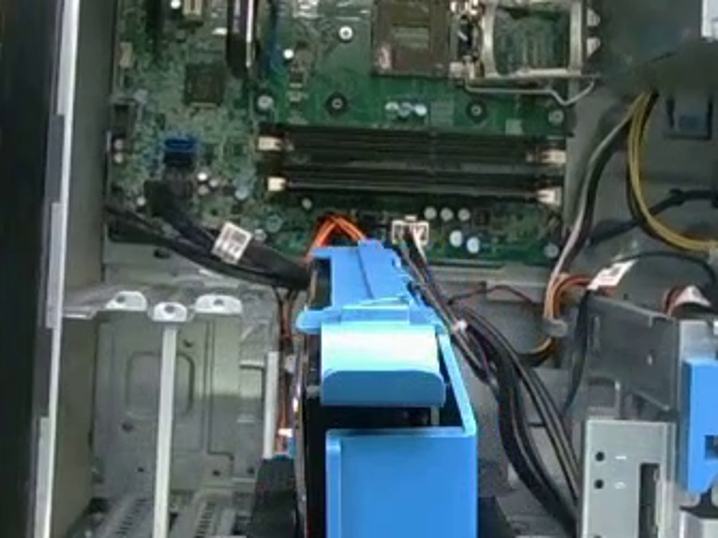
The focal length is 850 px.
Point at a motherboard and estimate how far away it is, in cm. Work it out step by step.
Pixel: (354, 18)
Edge pixels: (118, 17), (584, 51)
Size in the image = sqrt((584 - 118)^2 + (51 - 17)^2) = 467 px
Actual size ≈ 24.5 cm
Distance = focal length * actual size / size in the image = 850 * 24.5 / 467 = 44.6 cm
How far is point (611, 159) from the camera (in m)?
0.455
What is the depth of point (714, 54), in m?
0.344
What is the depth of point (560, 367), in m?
0.423
